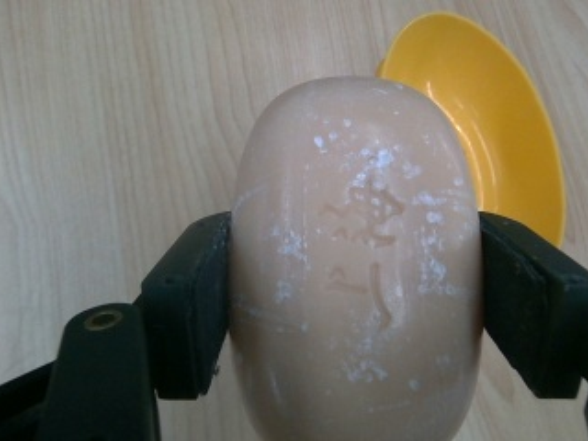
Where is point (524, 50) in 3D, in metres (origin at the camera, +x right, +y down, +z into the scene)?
(0.143, -0.105, 0.236)

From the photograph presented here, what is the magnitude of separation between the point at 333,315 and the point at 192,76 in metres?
0.183

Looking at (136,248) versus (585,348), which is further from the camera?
(136,248)

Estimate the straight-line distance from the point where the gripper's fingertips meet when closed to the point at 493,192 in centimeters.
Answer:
9.9

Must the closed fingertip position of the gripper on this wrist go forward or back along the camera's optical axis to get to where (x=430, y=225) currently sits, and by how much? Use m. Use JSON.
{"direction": "back", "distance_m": 0.036}

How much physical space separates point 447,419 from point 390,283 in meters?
0.029

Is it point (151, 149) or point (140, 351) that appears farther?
point (151, 149)

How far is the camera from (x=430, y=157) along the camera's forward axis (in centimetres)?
7.9

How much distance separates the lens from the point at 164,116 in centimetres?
20.9

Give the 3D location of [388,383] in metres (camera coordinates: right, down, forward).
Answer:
(0.017, 0.029, 0.070)

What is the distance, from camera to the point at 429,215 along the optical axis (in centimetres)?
7.6

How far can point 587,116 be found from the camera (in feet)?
0.746

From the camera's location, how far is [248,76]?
0.716ft

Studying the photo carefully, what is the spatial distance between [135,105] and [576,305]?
208 mm

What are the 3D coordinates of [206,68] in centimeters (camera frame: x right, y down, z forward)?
(-4.6, -8.2, 21.8)

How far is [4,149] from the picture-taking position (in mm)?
201

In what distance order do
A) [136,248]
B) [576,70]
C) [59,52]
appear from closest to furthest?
[136,248] → [59,52] → [576,70]

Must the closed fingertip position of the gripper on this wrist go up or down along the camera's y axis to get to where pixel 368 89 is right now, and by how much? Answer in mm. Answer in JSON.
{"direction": "up", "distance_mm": 35}

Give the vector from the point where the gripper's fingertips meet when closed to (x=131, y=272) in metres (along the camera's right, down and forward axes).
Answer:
(-0.091, 0.018, 0.079)

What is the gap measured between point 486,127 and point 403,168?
12.8 centimetres

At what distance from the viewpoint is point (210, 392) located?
18.0 cm

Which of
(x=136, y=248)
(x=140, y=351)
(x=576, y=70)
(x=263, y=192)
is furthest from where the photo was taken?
(x=576, y=70)

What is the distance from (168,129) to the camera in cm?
20.8

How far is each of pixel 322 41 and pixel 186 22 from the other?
0.076 metres

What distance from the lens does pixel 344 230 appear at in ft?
0.241

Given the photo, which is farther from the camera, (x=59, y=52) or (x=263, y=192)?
(x=59, y=52)

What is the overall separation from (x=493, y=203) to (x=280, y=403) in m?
0.143
